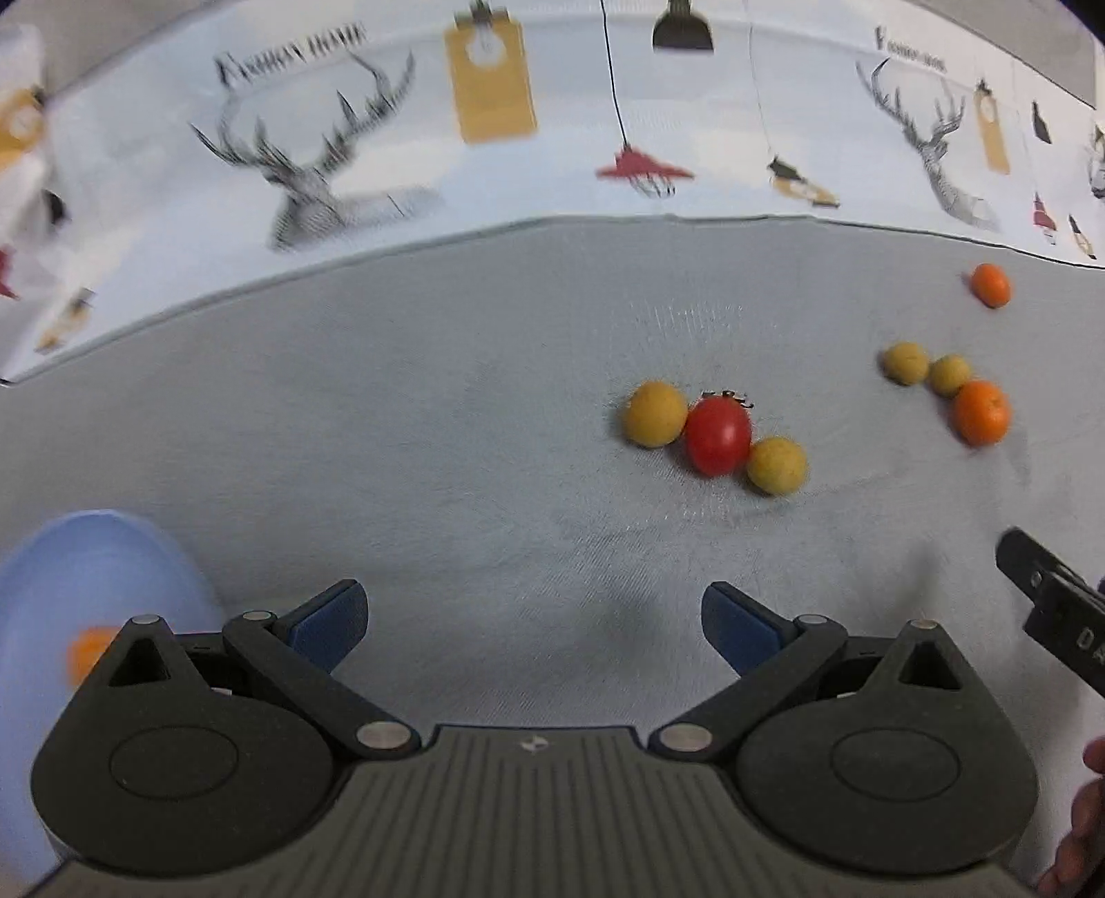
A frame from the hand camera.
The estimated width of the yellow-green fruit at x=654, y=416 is 2.5cm.
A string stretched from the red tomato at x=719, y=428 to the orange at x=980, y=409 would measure 17.3cm.
